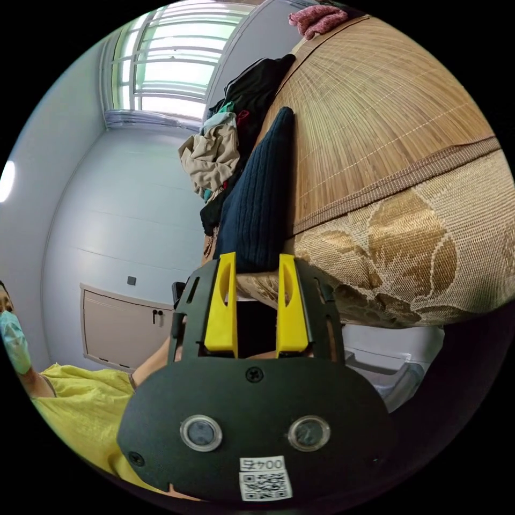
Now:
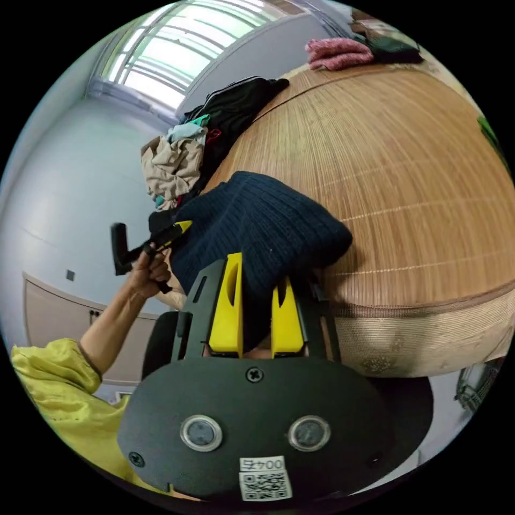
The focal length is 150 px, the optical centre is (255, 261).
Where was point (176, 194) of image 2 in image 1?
[221, 181]
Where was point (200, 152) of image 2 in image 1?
[234, 132]
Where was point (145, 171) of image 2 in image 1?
[187, 168]
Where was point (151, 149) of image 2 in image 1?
[188, 148]
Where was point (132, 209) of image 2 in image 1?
[185, 214]
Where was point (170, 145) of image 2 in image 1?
[204, 136]
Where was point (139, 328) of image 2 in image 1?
hidden
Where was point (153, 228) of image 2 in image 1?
[205, 219]
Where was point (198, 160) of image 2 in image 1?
[233, 141]
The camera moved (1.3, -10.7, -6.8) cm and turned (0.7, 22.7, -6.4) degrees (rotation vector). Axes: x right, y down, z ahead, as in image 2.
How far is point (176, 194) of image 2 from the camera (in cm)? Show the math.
Match in image 1: (221, 181)
Lens distortion: too large to triangulate
Depth by eye ≈ 71.9 cm
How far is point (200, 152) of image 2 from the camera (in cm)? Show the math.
Match in image 1: (234, 132)
Lens distortion: too large to triangulate
Depth by eye ≈ 53.6 cm
